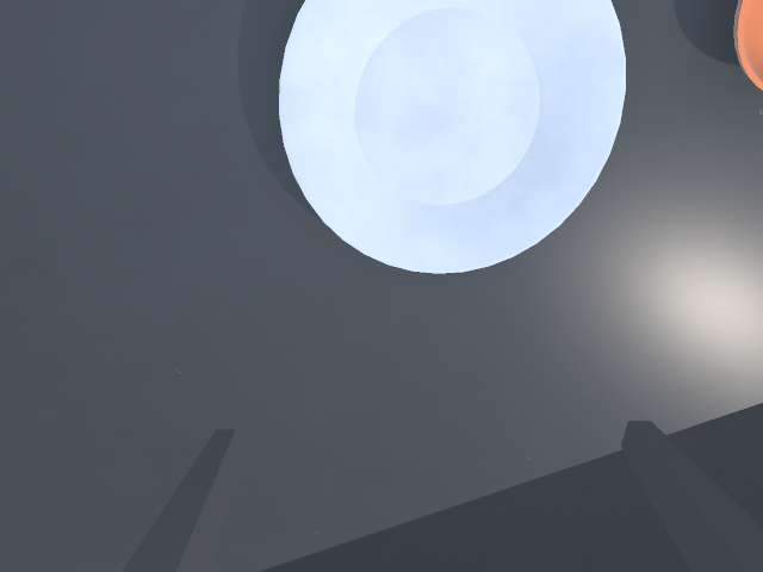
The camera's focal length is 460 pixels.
### Which direction, left or right, aligns the end effector with the point at (577, 284)?
(A) right
(B) left
(A)

### Along the gripper's pointing direction, how far is the fingertip plane from the plate at pixel (450, 122)?
(A) 0.12m
(B) 0.25m
(C) 0.36m
(D) 0.17m
(B)

### Up or down, in the image from the gripper's camera, to point the fingers at the plate at pixel (450, 122)?
(A) down
(B) up
(B)

